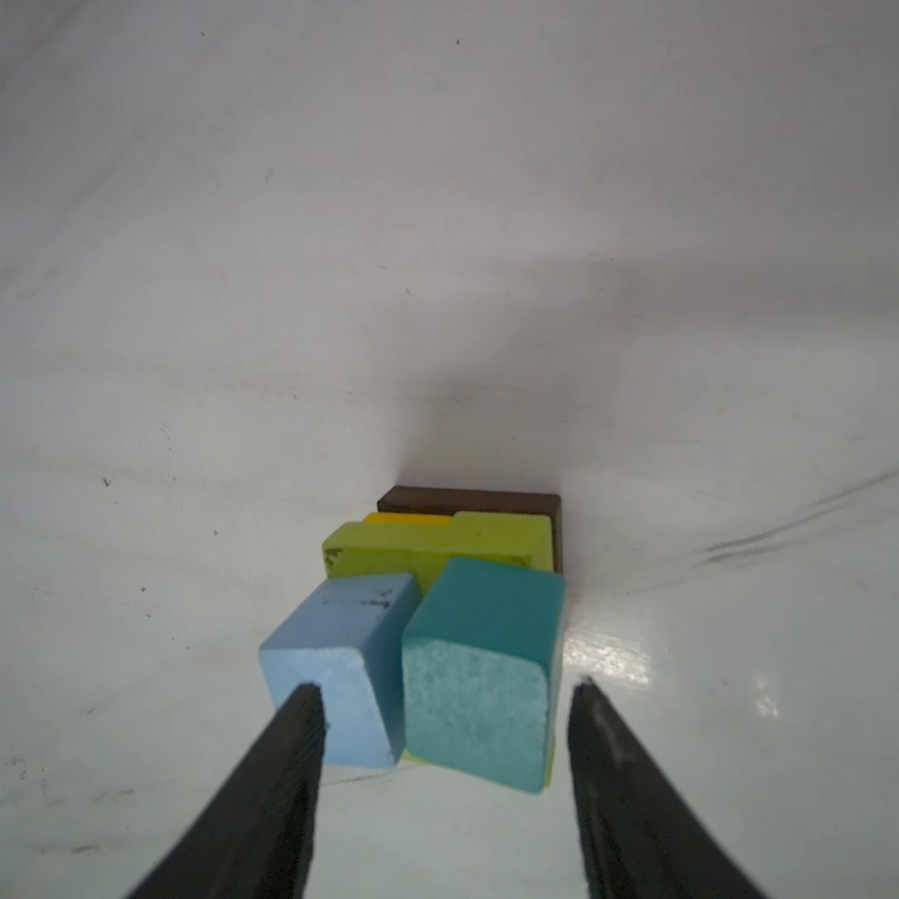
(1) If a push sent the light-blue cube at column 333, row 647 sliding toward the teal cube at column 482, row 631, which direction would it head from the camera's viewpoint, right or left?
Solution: right
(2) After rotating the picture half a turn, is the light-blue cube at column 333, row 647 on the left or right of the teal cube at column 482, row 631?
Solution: right
